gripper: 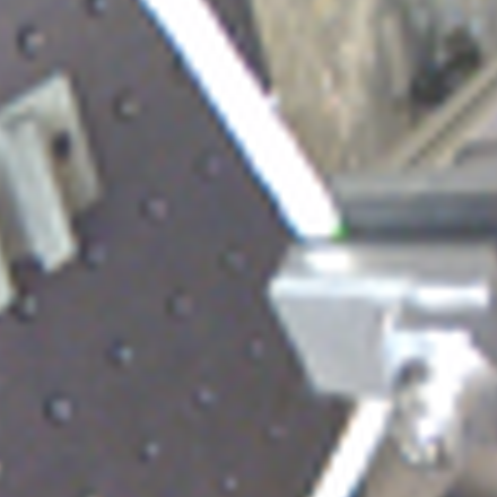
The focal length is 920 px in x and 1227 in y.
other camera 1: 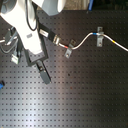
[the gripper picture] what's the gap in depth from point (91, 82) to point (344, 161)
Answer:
30.7 cm
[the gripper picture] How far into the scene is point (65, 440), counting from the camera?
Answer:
25.4 cm
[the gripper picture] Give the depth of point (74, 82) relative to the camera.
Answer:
25.5 cm
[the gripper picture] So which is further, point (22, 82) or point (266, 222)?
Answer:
point (266, 222)
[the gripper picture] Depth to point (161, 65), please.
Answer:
27.7 cm
